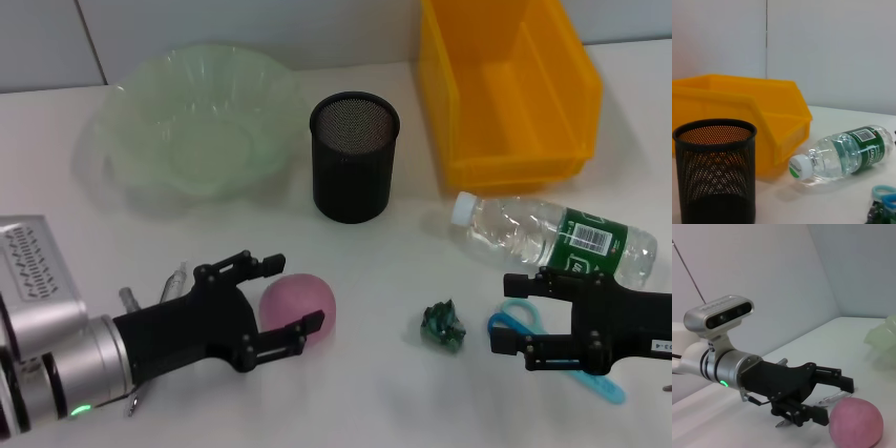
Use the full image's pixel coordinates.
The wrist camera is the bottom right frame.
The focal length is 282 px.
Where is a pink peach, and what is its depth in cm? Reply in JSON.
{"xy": [855, 423], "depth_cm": 32.1}
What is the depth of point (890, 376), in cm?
48.3
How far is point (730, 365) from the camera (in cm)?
39.8
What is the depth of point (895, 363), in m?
0.506
